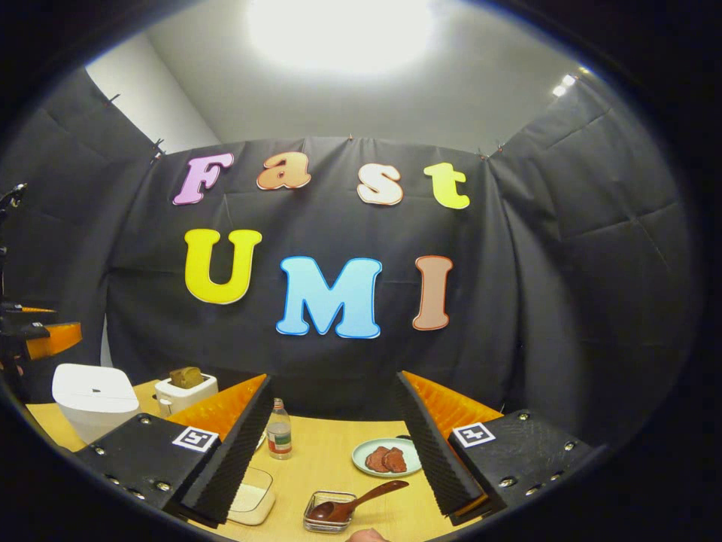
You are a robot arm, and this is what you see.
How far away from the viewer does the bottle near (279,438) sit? 41.1 centimeters
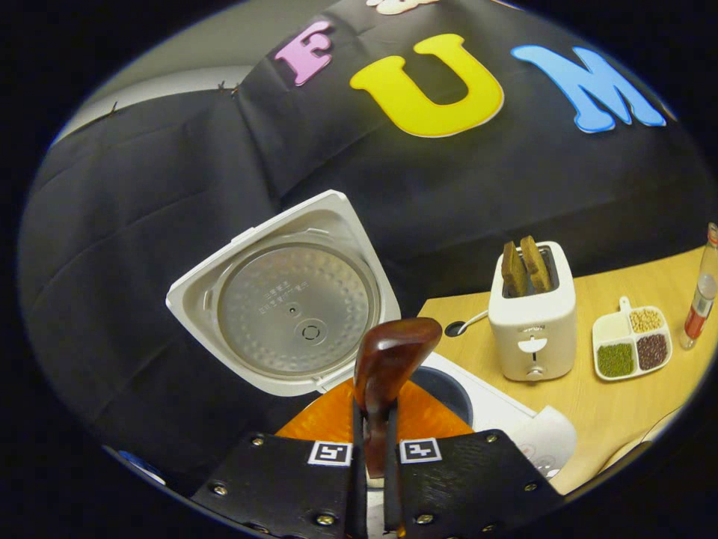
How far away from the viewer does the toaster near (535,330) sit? 23.1 centimeters
